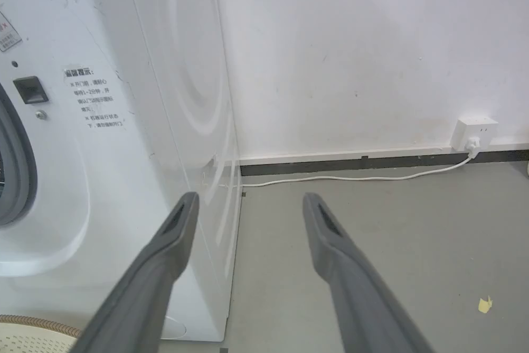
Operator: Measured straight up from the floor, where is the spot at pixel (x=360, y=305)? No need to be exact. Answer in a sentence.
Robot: It's 0.47 m up.
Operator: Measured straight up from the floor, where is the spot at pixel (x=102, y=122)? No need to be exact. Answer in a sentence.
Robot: Its height is 0.46 m.
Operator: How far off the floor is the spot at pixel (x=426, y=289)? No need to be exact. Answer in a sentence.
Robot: It's 0.00 m up.
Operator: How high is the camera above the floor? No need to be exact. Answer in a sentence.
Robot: It's 0.54 m up.
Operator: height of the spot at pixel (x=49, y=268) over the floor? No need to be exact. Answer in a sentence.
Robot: Its height is 0.26 m.
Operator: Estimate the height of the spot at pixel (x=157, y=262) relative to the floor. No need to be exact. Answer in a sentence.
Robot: It's 0.47 m up.
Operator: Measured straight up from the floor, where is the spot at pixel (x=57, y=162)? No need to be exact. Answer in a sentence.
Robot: It's 0.41 m up.
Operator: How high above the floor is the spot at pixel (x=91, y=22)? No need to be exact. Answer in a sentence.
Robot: Its height is 0.53 m.
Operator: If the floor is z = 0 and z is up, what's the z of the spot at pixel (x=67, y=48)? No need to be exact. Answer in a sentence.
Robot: It's 0.51 m up.
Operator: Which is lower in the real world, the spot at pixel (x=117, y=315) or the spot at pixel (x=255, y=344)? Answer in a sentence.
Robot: It's the spot at pixel (x=255, y=344).
